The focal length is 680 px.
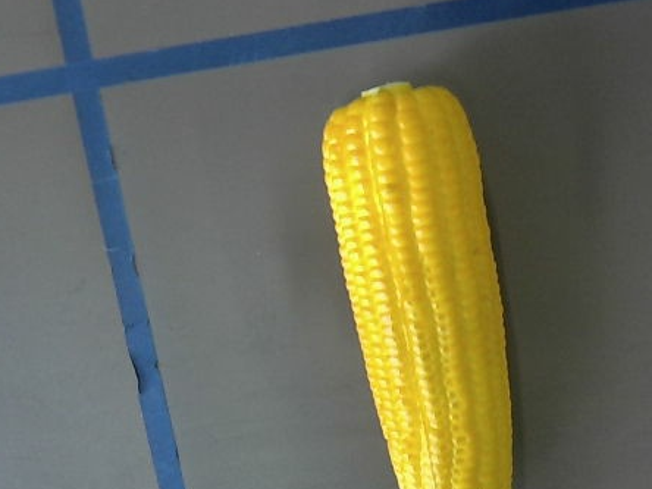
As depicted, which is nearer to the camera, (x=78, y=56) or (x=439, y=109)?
(x=439, y=109)

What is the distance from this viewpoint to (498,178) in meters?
0.244

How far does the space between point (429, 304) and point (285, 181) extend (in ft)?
0.248

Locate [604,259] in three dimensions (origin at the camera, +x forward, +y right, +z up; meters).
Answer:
(0.244, 0.103, -0.005)

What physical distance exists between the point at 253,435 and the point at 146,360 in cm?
5.0

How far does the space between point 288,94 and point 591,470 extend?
18.3cm

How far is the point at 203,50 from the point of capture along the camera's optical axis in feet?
0.811

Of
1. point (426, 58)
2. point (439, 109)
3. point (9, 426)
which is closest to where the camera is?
point (439, 109)

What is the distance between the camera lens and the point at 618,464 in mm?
252

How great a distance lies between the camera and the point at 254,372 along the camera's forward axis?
0.851 feet

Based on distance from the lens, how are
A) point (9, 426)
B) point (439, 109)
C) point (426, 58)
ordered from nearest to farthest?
1. point (439, 109)
2. point (426, 58)
3. point (9, 426)

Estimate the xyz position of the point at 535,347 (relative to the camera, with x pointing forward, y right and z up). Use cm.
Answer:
(25.0, 7.9, -3.9)

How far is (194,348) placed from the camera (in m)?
0.260

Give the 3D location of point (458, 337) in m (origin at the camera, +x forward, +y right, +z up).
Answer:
(0.208, 0.041, -0.029)

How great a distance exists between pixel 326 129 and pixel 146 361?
0.115 metres

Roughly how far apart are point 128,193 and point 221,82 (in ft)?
0.171

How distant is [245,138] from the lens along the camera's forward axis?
0.819 feet

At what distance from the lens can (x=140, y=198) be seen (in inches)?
10.04

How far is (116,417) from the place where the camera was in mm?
265

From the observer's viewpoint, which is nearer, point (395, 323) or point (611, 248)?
point (395, 323)

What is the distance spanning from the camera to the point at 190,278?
10.12 inches

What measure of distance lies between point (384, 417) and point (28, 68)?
17.4 centimetres

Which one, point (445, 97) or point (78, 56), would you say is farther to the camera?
point (78, 56)
